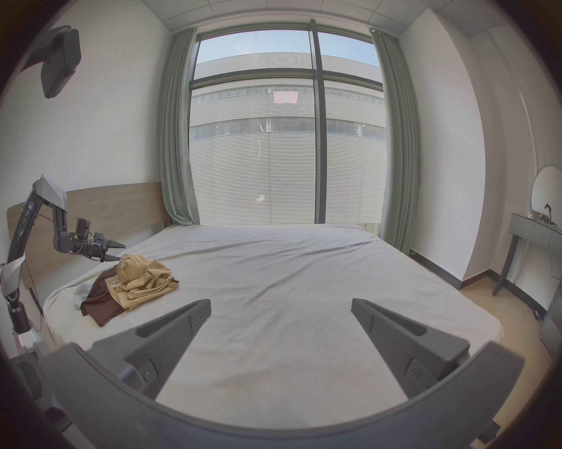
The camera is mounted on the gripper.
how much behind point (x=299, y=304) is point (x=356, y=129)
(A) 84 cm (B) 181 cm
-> A
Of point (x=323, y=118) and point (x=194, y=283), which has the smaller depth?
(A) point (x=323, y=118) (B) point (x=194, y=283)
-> B
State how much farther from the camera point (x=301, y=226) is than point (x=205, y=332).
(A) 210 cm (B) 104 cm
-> B
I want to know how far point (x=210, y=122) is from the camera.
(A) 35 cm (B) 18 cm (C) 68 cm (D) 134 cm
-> D
